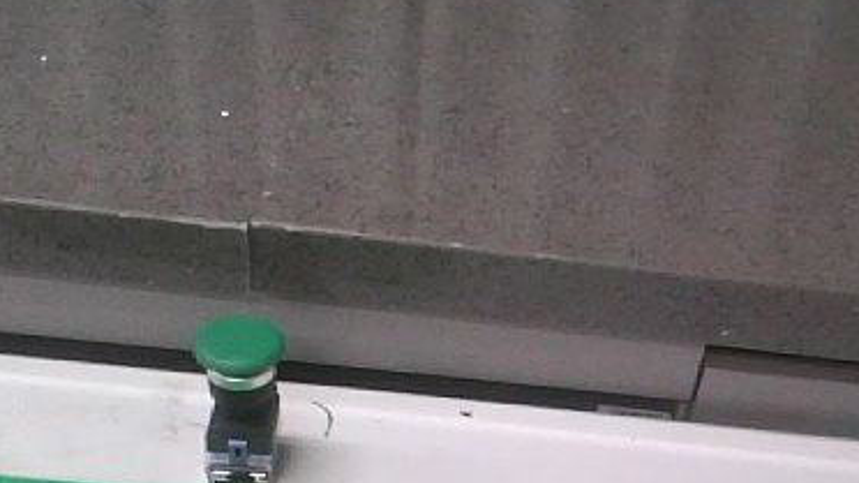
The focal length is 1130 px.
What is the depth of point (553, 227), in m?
0.550
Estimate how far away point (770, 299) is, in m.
0.533
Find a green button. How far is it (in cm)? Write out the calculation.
Pixel: (238, 347)
Edge pixels: (195, 347), (285, 347)
Size in pixels = 285 - 195 = 90 px
True size ≈ 3.7 cm
Distance from the camera = focal length * true size / size in pixels = 1130 * 3.7 / 90 = 46.5 cm
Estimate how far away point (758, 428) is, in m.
0.595
